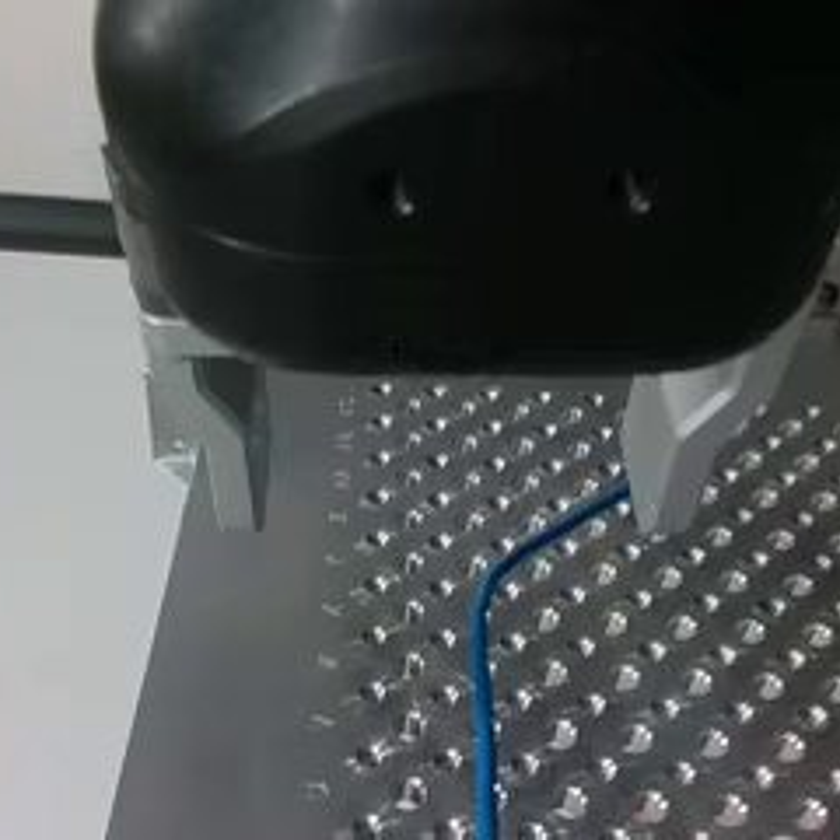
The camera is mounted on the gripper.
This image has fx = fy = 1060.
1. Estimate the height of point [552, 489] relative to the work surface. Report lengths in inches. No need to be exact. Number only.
0
